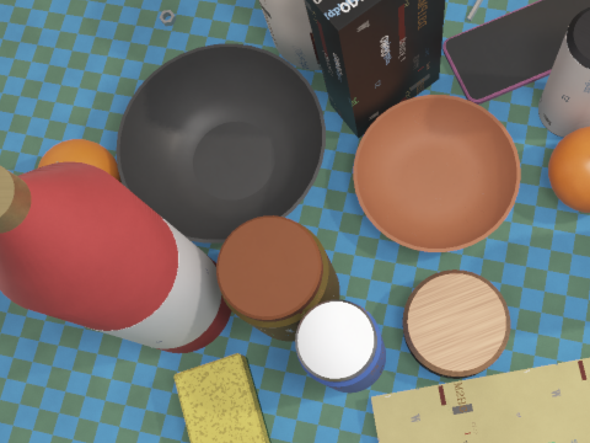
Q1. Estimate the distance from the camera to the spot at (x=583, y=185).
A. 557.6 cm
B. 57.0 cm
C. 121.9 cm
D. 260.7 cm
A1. B

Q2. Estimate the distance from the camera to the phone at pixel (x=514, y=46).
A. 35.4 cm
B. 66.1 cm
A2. B

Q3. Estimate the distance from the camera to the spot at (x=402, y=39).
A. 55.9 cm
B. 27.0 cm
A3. A

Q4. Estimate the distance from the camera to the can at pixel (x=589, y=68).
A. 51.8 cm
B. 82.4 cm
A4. A

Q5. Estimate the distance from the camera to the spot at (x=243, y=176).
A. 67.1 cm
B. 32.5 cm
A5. A

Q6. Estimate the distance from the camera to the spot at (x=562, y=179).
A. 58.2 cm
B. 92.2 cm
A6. A

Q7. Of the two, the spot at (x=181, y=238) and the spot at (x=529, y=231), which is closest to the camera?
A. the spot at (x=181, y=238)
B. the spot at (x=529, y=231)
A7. A

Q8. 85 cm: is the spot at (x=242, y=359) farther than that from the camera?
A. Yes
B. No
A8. B

